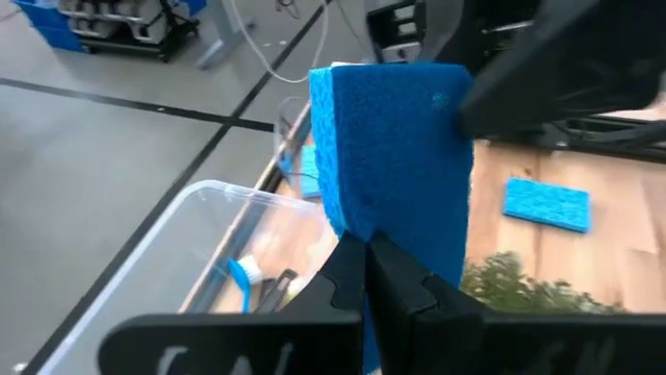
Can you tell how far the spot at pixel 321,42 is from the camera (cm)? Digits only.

255

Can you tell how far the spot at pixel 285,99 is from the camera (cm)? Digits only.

213

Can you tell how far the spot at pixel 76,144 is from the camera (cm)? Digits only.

209

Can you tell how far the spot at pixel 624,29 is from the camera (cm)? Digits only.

11

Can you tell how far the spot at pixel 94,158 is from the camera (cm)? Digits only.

198

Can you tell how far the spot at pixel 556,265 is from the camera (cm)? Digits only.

42

